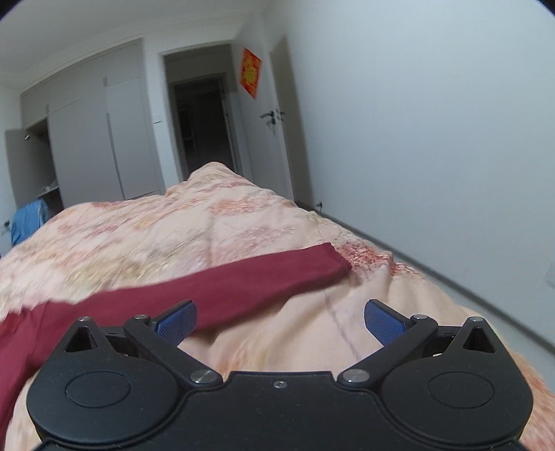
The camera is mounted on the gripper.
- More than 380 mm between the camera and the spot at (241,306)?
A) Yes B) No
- B
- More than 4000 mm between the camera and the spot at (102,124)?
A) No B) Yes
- A
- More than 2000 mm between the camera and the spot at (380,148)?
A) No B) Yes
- A
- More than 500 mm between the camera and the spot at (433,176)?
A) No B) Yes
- B
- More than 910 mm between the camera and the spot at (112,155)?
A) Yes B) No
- A
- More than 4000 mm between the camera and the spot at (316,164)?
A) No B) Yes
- A
